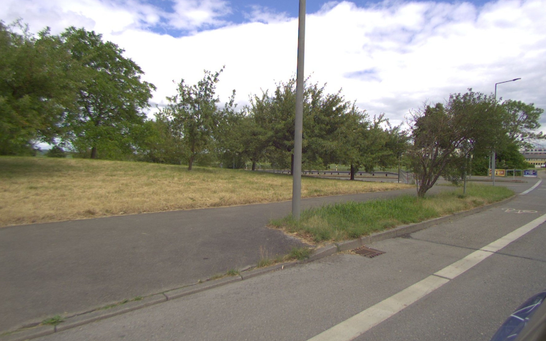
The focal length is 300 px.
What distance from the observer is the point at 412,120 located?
35.3 feet

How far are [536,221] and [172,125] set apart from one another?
14095 mm

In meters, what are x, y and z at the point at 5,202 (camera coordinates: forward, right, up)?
(7.04, -6.13, -0.69)

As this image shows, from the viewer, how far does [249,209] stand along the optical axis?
851 cm

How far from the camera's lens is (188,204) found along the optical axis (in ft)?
28.6

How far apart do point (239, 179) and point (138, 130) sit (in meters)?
11.5

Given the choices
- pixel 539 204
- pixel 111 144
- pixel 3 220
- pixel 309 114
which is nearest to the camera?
pixel 3 220

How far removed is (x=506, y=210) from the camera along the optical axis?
10251 millimetres

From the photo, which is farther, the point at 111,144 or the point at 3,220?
the point at 111,144

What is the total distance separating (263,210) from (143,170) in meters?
7.74

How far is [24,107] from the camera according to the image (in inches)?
364

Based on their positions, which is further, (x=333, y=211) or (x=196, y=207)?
(x=196, y=207)

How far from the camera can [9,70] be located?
8.99 metres

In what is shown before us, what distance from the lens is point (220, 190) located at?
10805 mm

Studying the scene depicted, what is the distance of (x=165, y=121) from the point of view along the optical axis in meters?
14.3

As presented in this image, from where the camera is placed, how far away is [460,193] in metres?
11.6

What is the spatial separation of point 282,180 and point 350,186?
340cm

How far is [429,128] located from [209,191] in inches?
294

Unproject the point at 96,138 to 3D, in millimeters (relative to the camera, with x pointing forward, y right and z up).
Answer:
(20439, -11827, 2071)

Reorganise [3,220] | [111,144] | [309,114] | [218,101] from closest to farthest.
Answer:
[3,220] → [218,101] → [309,114] → [111,144]

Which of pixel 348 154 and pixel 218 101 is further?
pixel 348 154

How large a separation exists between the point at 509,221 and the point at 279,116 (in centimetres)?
1194

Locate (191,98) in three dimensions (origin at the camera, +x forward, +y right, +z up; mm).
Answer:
(15909, -4248, 3631)
